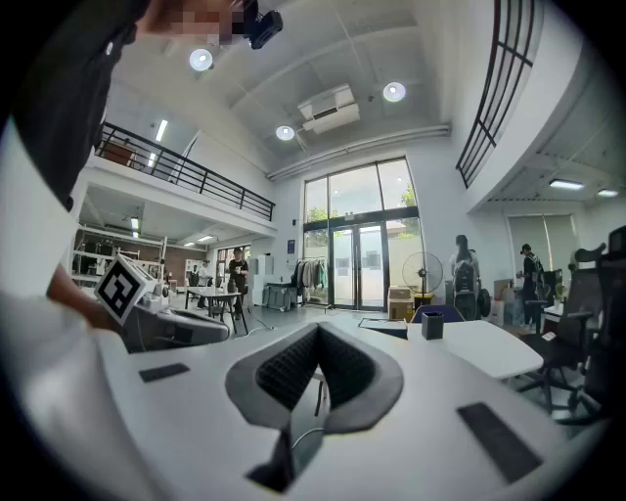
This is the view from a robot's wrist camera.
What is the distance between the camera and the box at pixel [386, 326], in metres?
The distance between the lens and the box at pixel [386, 326] is 0.676 metres.
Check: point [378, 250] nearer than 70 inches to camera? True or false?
False
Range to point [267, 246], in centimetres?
In this image, the depth of point [267, 246] is roughly 545.9 centimetres.
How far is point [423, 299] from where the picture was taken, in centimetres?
The distance between the lens and point [423, 299] is 264.2 centimetres.
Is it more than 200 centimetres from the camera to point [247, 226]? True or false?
True
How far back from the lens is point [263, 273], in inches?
Point [263, 273] has a depth from the camera of 194.8 inches.
